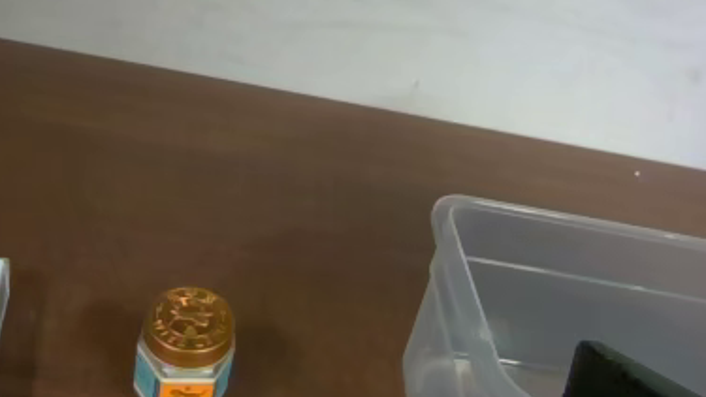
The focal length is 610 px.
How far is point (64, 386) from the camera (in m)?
0.28
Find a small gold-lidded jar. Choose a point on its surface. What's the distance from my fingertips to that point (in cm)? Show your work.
Where the fingertips would meet: at (270, 378), depth ≈ 9.5 cm
Small gold-lidded jar: at (187, 335), depth ≈ 25.6 cm
Forward = object depth − fingertip depth = 25.6 − 9.5 = 16.1 cm
Right of the fingertips ≈ -3.6 cm
Down from the fingertips ≈ 3.9 cm
Distance = √(forward² + right² + down²) = √(16.1² + (-3.6)² + 3.9²) = 17.0 cm
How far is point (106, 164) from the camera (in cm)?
44.9
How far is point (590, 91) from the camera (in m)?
0.61
